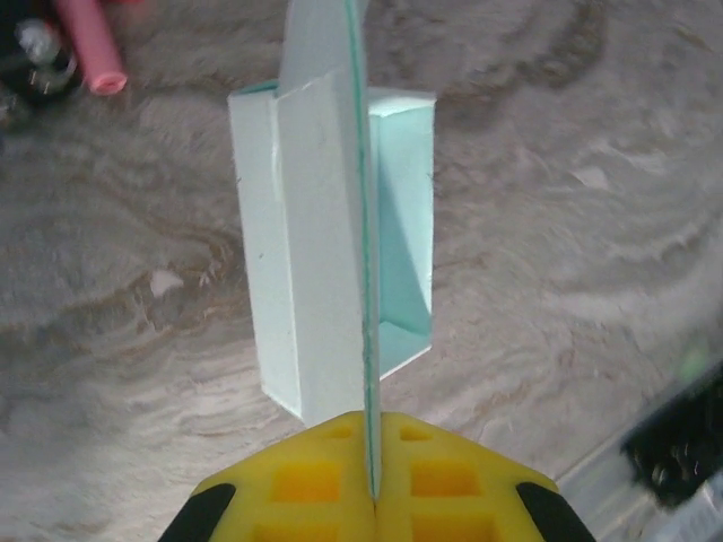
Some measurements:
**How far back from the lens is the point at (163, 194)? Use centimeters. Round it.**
Approx. 31 cm

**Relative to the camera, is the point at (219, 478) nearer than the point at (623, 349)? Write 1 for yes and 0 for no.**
1

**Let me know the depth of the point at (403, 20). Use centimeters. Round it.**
Approx. 36 cm

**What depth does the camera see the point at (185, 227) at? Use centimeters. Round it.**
Approx. 32 cm

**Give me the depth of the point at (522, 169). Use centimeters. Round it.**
Approx. 38 cm

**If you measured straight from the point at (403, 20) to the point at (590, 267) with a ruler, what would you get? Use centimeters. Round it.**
Approx. 26 cm

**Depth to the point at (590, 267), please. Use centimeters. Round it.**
Approx. 38 cm

